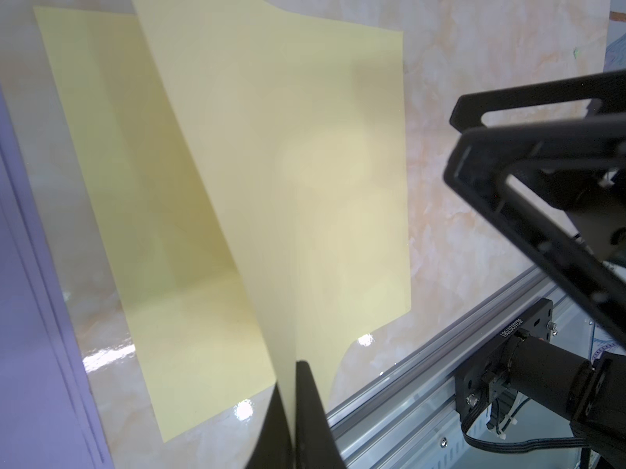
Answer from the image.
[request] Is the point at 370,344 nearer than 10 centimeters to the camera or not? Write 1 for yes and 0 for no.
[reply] 0
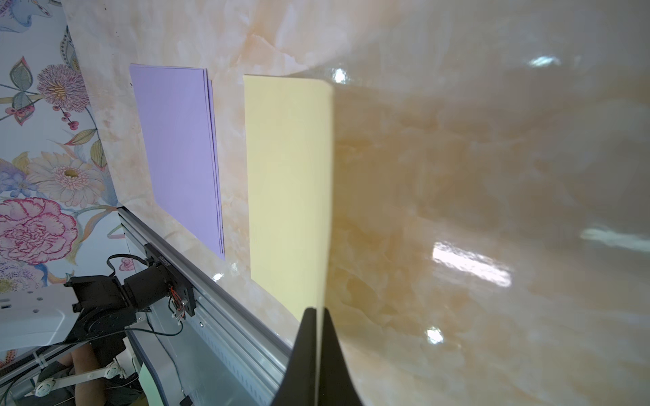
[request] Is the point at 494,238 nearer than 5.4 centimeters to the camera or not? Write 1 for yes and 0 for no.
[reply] 0
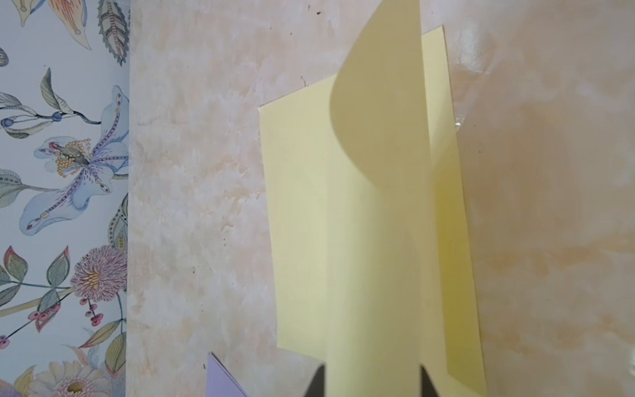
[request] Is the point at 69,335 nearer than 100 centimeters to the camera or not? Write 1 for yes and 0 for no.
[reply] 1
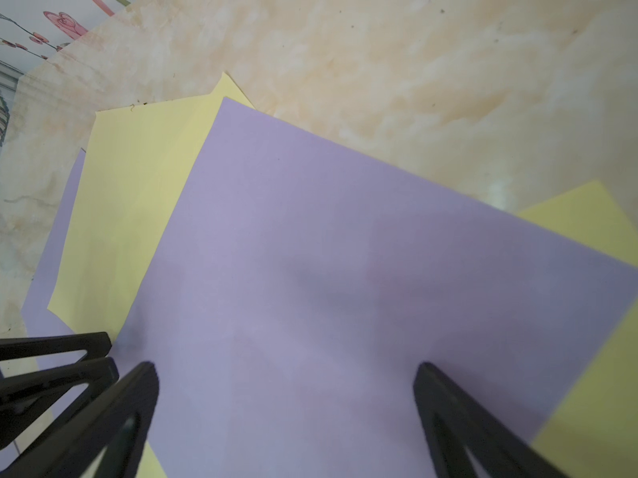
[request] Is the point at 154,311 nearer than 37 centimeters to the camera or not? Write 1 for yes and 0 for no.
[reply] 1
